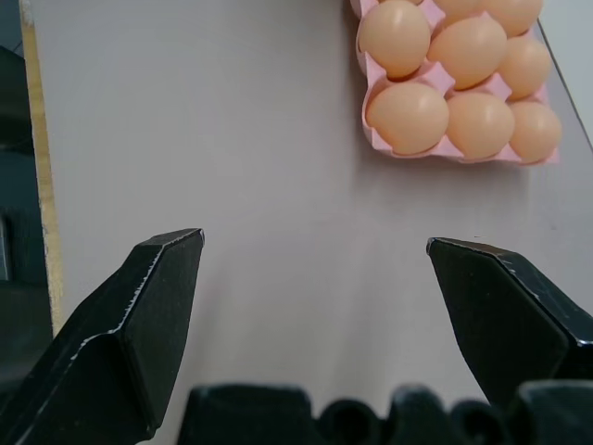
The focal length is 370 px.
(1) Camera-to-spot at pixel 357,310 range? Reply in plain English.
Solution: The spot at pixel 357,310 appears at a camera distance of 18.1 centimeters.
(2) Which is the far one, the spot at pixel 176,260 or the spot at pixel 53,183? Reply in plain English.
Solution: Depth comparison of the spot at pixel 176,260 and the spot at pixel 53,183: the farther is the spot at pixel 53,183.
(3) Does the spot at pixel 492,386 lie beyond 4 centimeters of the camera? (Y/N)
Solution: Y.
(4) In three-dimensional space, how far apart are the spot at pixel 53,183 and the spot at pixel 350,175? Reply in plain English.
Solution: In the real scene, the spot at pixel 53,183 and the spot at pixel 350,175 are separated by 15.3 centimeters, point to point.
